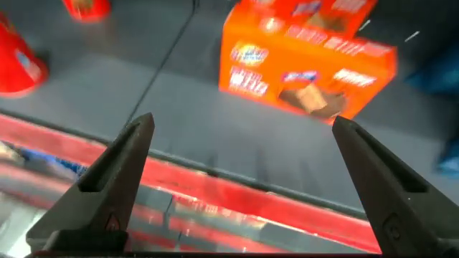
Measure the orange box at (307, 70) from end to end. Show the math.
True size ≈ 17.1 cm
Endpoints: (222, 47), (379, 90)
Size in pixels = √((379 - 222)² + (90 - 47)²) = 163 px
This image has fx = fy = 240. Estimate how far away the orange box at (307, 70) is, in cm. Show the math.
Depth = focal length · true size / size in pixels = 240 · 17.1 / 163 = 25.2 cm
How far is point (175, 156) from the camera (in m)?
0.27
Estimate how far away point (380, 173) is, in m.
0.09
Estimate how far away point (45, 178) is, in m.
0.64
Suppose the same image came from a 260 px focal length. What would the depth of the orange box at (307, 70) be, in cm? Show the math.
Depth = focal length · true size / size in pixels = 260 · 17.1 / 163 = 27.3 cm
